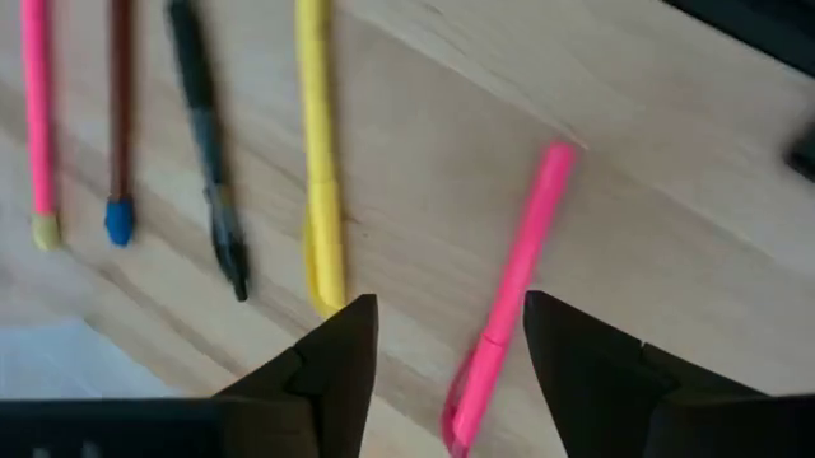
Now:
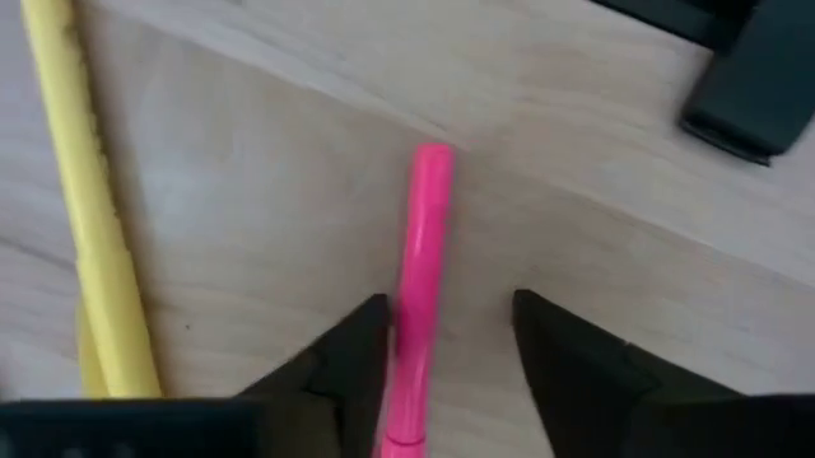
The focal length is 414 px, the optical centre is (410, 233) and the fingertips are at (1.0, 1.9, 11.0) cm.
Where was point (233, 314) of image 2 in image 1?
[394, 234]
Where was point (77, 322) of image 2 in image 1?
[302, 221]
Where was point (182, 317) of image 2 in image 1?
[363, 228]
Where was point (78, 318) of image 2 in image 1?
[303, 219]
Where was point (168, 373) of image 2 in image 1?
[351, 264]
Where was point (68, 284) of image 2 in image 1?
[300, 196]
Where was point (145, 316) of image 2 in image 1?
[341, 224]
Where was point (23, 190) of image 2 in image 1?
[274, 125]
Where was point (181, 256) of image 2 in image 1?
[369, 189]
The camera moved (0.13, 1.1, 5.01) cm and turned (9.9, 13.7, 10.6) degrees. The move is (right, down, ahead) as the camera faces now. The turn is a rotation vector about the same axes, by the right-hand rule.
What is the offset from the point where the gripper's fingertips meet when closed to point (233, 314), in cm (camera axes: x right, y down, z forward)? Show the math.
In image 1: (394, 234)
Lens distortion: small
Corrected for the turn = (394, 234) rotated by (-9.9, -13.7, -10.6) degrees = (299, 320)
Parallax in x = 299 - 233 = 66 px
Pixels from centre = 299 - 410 = -111 px
Depth = (focal length * move right - pixels from centre * move ahead) / parallax = (414 * 0.13 - (-111) * 5.01) / 66 = (53.82 - (-556.11)) / 66 = 609.93 / 66 = 9.2 cm
Right of the camera = (x - centre x) * depth / focal length = (233 - 410) * 9.2 / 414 = -3.9 cm
Down from the camera = (y - centre y) * depth / focal length = (314 - 233) * 9.2 / 414 = 1.8 cm
Offset = (right, down, depth) - fingertips = (-3.9, 1.8, 9.2) - (1.0, 1.9, 11.0) = (-4.9, -0.1, -1.8) cm
Between the fingers? maybe
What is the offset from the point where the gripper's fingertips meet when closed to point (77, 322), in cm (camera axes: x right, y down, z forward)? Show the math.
In image 1: (302, 221)
Lens distortion: small
Corrected for the turn = (302, 221) rotated by (-9.9, -13.7, -10.6) degrees = (191, 328)
Parallax in x = 191 - 77 = 114 px
Pixels from centre = 191 - 410 = -219 px
Depth = (focal length * move right - pixels from centre * move ahead) / parallax = (414 * 0.13 - (-219) * 5.01) / 114 = (53.82 - (-1097.19)) / 114 = 1151.01 / 114 = 10.1 cm
Right of the camera: about -8.3 cm
Down from the camera: about 2.2 cm
Offset = (right, down, depth) - fingertips = (-8.3, 2.2, 10.1) - (1.0, 1.9, 11.0) = (-9.3, 0.3, -0.9) cm
Between the fingers? no
